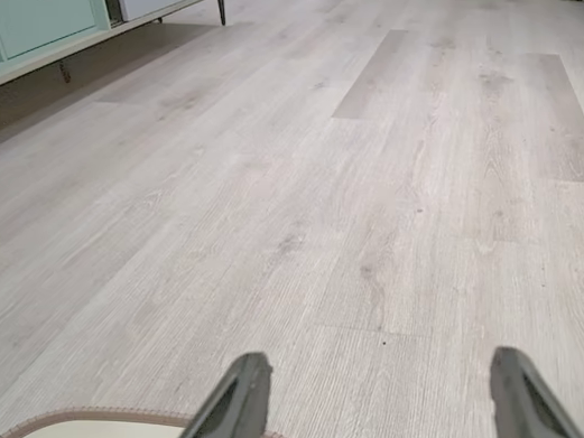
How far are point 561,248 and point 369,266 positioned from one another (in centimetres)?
37.2

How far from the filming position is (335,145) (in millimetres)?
1519

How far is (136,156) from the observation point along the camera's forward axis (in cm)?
152.3

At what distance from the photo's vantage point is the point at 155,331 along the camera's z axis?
35.02 inches

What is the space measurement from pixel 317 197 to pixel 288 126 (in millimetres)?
480

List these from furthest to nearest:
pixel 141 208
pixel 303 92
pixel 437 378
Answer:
1. pixel 303 92
2. pixel 141 208
3. pixel 437 378

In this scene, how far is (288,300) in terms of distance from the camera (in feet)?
3.06

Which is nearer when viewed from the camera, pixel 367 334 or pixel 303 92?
pixel 367 334

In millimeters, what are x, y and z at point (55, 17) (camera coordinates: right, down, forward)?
(-658, -563, 1754)

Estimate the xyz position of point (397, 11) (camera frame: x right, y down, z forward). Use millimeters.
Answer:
(592, -1140, 3183)

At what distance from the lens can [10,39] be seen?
5.240 feet

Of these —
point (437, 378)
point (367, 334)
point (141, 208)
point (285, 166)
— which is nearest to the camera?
point (437, 378)

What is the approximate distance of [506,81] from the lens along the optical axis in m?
2.00

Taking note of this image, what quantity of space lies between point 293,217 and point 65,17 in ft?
3.48

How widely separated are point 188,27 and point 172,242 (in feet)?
6.77

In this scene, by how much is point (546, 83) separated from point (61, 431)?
193.6cm

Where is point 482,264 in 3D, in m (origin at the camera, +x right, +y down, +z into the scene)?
(0.346, 0.084, 0.981)

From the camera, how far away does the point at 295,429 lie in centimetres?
68.9

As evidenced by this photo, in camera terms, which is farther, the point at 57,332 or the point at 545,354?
the point at 57,332

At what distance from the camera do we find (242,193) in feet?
4.25

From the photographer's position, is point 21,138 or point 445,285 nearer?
point 445,285

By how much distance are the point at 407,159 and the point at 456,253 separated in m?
0.45

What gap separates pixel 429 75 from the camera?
2.08 metres
